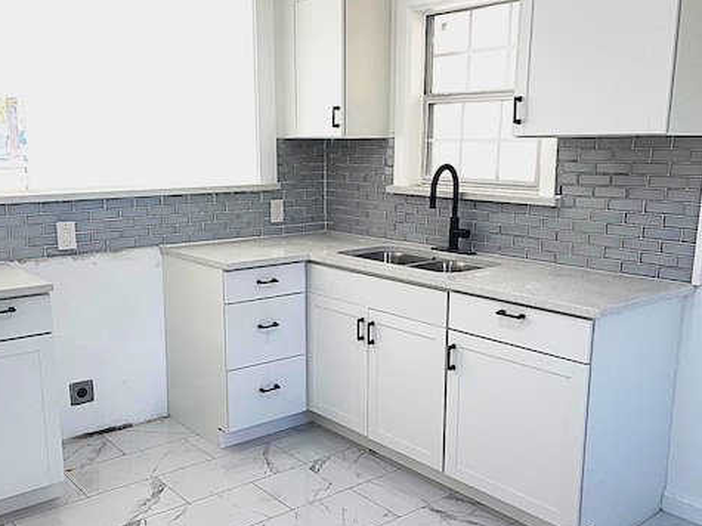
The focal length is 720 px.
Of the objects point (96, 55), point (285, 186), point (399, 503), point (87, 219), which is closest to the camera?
point (399, 503)

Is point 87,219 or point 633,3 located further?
point 87,219

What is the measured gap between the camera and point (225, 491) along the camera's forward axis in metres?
2.76

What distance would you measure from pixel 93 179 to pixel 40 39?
3.11 feet

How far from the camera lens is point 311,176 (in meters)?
3.93

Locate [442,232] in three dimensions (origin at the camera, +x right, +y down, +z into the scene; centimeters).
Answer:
(43, -14, 339)

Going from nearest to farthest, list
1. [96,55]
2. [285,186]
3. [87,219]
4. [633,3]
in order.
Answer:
[633,3]
[87,219]
[285,186]
[96,55]

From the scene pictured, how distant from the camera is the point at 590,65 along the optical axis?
2382 mm

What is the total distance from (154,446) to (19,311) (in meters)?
1.03

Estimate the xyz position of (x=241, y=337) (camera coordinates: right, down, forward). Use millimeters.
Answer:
(-474, 323, 3079)

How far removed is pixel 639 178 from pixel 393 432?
1340 millimetres

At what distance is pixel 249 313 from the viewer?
309cm

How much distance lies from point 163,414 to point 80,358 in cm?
54

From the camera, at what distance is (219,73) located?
3906mm

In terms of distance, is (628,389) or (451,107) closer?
(628,389)

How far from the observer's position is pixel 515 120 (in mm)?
2625

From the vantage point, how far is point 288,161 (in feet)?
12.5

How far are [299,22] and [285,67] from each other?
0.75 ft

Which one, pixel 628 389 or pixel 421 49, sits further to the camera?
pixel 421 49

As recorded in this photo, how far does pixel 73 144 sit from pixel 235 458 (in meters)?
2.78

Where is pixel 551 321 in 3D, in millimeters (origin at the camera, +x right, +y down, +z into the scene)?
(632, 186, 2300)

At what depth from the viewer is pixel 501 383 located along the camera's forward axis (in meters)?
2.47

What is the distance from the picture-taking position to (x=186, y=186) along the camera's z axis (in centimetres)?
350
